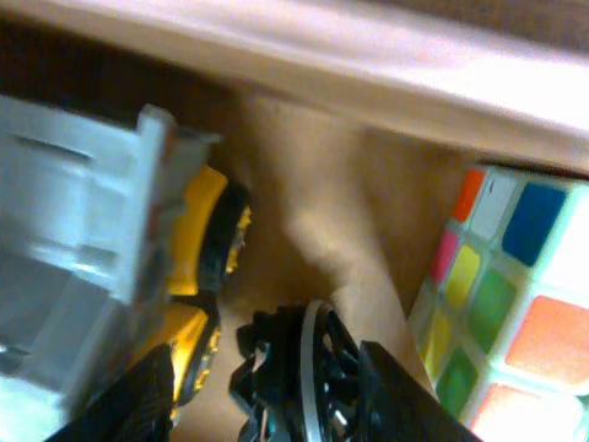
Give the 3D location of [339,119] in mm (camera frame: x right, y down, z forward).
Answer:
(14, -31, 125)

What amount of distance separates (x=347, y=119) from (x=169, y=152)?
0.224 ft

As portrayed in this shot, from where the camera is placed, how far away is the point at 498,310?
82 mm

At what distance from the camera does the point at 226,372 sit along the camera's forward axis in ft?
0.482

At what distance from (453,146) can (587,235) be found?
2.25 inches

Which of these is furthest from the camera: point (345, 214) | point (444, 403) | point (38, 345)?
point (345, 214)

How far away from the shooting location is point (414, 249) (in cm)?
13.2

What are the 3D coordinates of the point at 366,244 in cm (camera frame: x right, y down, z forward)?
(2.3, 0.8, 13.3)

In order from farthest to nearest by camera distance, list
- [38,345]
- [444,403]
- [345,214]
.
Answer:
[345,214]
[444,403]
[38,345]

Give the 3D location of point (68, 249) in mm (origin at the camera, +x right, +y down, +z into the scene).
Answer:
(-43, 6, 72)

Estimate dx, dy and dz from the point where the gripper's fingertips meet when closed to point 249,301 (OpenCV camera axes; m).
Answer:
(-0.006, -0.006, 0.046)

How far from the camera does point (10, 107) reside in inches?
2.65

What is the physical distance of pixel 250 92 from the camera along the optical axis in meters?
0.125

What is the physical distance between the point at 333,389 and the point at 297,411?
0.012 meters

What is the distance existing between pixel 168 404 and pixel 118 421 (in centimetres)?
2.8

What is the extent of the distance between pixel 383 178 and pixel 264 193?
3.8cm

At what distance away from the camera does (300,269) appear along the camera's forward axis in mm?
137

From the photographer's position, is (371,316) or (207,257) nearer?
(207,257)

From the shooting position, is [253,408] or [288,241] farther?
[288,241]

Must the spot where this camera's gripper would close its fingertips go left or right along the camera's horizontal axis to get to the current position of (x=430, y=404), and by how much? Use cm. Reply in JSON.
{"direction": "right", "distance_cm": 3.2}

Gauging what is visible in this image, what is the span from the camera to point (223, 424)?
0.152 m

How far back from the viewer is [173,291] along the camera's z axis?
10.1 cm

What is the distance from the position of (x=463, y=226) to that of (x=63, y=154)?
0.101 m

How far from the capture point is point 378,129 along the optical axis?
0.124 m

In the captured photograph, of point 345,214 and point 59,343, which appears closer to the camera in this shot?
point 59,343

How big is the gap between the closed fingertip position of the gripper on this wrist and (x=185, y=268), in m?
0.029

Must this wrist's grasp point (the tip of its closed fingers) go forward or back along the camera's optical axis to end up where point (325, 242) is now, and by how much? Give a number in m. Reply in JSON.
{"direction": "forward", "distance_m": 0.040}
